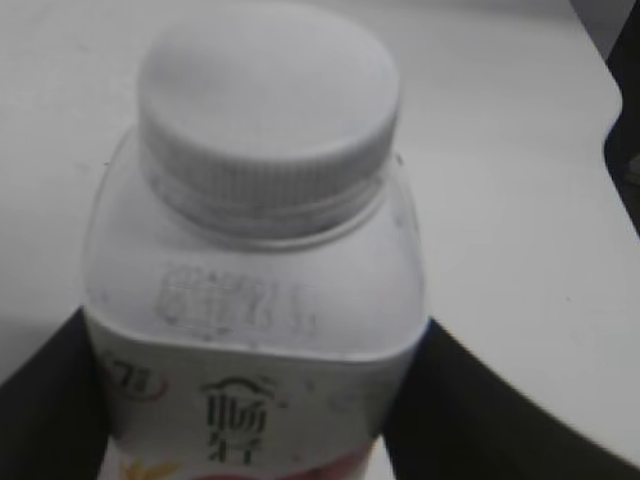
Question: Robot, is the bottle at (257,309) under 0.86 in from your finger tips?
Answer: no

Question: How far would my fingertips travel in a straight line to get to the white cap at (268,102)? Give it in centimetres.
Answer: 5.6 cm

